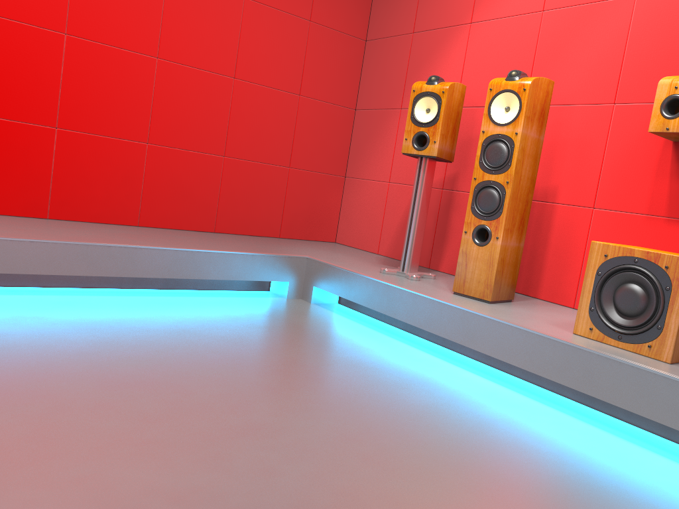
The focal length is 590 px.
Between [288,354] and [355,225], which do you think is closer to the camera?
[288,354]

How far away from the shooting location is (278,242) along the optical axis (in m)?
3.85

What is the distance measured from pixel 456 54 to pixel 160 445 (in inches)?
118

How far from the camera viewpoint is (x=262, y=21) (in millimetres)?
3796

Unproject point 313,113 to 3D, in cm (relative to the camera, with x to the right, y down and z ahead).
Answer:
(-18, -99, 415)

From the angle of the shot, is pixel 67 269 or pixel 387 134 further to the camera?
pixel 387 134

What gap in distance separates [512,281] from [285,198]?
1889 millimetres

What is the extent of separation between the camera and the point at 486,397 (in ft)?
6.95

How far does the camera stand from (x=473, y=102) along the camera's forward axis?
3.47 m

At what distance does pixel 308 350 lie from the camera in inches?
93.4

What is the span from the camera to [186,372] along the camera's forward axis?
1900 mm

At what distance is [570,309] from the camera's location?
2854mm

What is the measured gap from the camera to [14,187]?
313 cm

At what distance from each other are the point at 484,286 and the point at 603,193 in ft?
2.49

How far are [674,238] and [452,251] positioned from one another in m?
1.26

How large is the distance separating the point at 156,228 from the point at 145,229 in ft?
0.52

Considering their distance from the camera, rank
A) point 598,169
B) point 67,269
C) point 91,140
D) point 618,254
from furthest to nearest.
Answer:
point 91,140 > point 598,169 > point 67,269 > point 618,254

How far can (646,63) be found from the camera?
2679mm

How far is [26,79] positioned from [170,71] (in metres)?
0.79

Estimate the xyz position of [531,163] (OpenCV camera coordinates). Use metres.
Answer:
(0.88, -0.42, 2.69)

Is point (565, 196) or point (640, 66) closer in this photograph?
point (640, 66)

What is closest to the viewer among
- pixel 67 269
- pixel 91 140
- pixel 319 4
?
pixel 67 269

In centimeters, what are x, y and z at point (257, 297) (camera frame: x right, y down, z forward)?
(-45, 24, 324)
